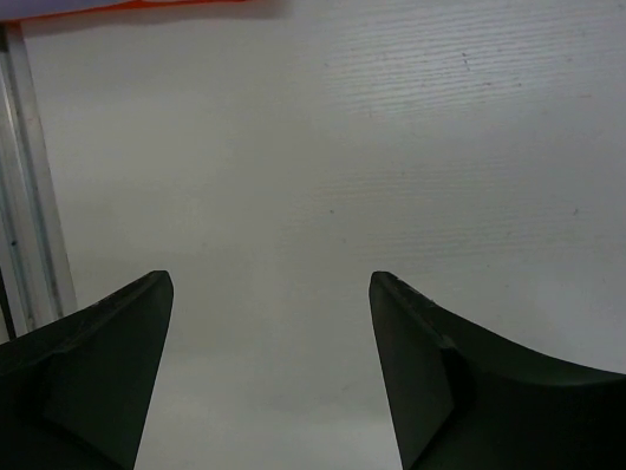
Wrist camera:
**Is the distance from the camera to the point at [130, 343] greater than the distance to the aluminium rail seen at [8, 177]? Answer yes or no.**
No.

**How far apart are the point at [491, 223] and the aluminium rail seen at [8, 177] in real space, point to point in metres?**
Roughly 0.361 metres.

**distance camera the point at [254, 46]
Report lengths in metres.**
The depth is 0.315 metres.

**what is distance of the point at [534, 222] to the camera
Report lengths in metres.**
About 0.369 metres.

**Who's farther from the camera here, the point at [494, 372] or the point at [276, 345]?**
The point at [276, 345].

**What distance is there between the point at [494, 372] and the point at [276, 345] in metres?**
That's roughly 0.310 metres.

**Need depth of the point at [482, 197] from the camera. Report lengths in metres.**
Approximately 0.359 metres.

